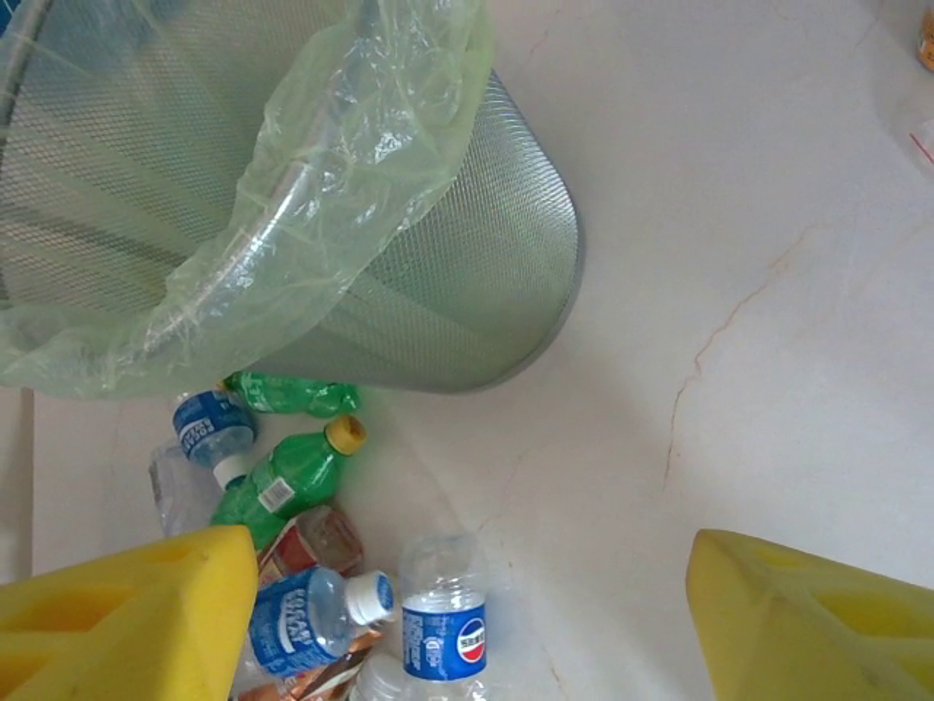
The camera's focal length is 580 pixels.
From the end effector fingertips to the green bottle at (x=296, y=478) it is 15.5 inches.
